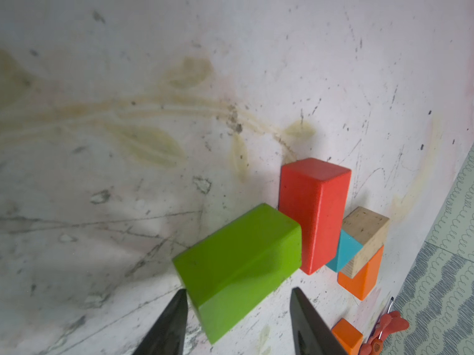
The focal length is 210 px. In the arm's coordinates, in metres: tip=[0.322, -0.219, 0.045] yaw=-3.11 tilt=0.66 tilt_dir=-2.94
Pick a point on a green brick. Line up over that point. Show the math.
Green brick: at (234, 268)
Where the gripper would land: (239, 300)
Offset right in the image: about 0.000 m
Offset up in the image: about 0.015 m
Image right, in the arm's axes = (cos(yaw), sin(yaw)) = (cos(-3.11), sin(-3.11)) = (-1.000, -0.032)
Image up, in the arm's axes = (-sin(yaw), cos(yaw)) = (0.032, -1.000)
Move = offset right * image right + offset up * image up = 0.000 * (-1.000, -0.032) + 0.015 * (0.032, -1.000) = (0.000, -0.015) m
Target = tip + move = (0.322, -0.219) + (0.000, -0.015) = (0.322, -0.234) m
Distance to move = sqrt(0.000^2 + (-0.015)^2) = 0.015 m
Lined up before moving (within 0.02 m)? 0.015 < 0.02, so yes
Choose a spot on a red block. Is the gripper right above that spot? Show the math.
Red block: at (315, 182)
Where the gripper would land: (239, 300)
Offset right in the image: about 0.051 m
Offset up in the image: about 0.042 m
Image right, in the arm's axes = (cos(yaw), sin(yaw)) = (cos(-3.11), sin(-3.11)) = (-1.000, -0.032)
Image up, in the arm's axes = (-sin(yaw), cos(yaw)) = (0.032, -1.000)
Move = offset right * image right + offset up * image up = 0.051 * (-1.000, -0.032) + 0.042 * (0.032, -1.000) = (-0.050, -0.044) m
Target = tip + move = (0.322, -0.219) + (-0.050, -0.044) = (0.272, -0.263) m
Distance to move = sqrt((-0.050)^2 + (-0.044)^2) = 0.067 m
Lined up (within 0.02 m)? 0.067 >= 0.02, so no
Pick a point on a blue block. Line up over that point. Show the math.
Blue block: at (349, 247)
Where the gripper would land: (239, 300)
Offset right in the image: about 0.100 m
Offset up in the image: about -0.016 m (measured in the arm's xy plane; from this camera angle, the point appears above the landing spot)
Image right, in the arm's axes = (cos(yaw), sin(yaw)) = (cos(-3.11), sin(-3.11)) = (-1.000, -0.032)
Image up, in the arm's axes = (-sin(yaw), cos(yaw)) = (0.032, -1.000)
Move = offset right * image right + offset up * image up = 0.100 * (-1.000, -0.032) + (-0.016) * (0.032, -1.000) = (-0.101, 0.013) m
Target = tip + move = (0.322, -0.219) + (-0.101, 0.013) = (0.221, -0.206) m
Distance to move = sqrt((-0.101)^2 + 0.013^2) = 0.102 m
Lined up before moving (within 0.02 m)? 0.102 >= 0.02, so no
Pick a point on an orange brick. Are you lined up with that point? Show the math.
Orange brick: at (347, 334)
Where the gripper would land: (239, 300)
Offset right in the image: about 0.194 m
Offset up in the image: about -0.202 m
Image right, in the arm's axes = (cos(yaw), sin(yaw)) = (cos(-3.11), sin(-3.11)) = (-1.000, -0.032)
Image up, in the arm's axes = (-sin(yaw), cos(yaw)) = (0.032, -1.000)
Move = offset right * image right + offset up * image up = 0.194 * (-1.000, -0.032) + (-0.202) * (0.032, -1.000) = (-0.200, 0.196) m
Target = tip + move = (0.322, -0.219) + (-0.200, 0.196) = (0.122, -0.023) m
Distance to move = sqrt((-0.200)^2 + 0.196^2) = 0.280 m
Lined up (within 0.02 m)? 0.280 >= 0.02, so no
